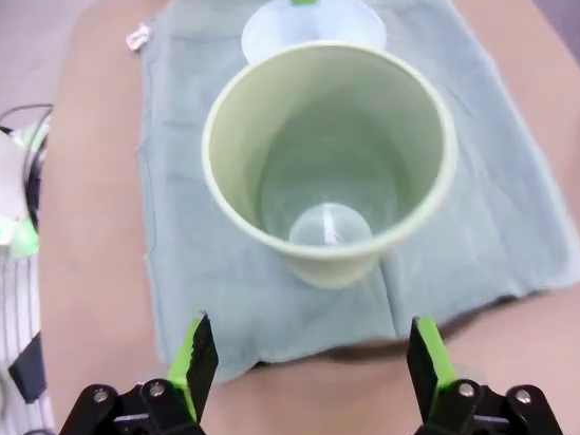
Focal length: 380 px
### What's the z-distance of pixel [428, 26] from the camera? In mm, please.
334

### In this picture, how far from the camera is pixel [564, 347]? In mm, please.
232

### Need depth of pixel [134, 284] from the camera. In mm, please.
290

